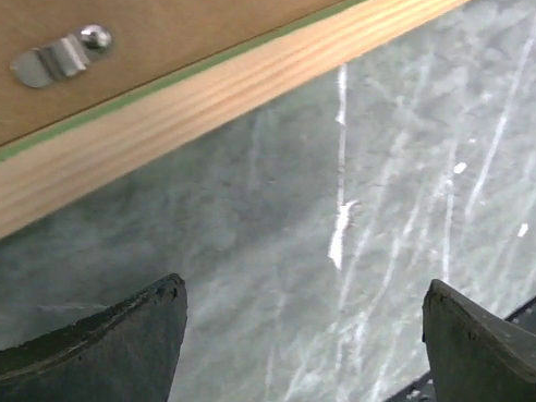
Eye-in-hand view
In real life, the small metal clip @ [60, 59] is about 0.022m long.
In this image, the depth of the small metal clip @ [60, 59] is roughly 0.105m.
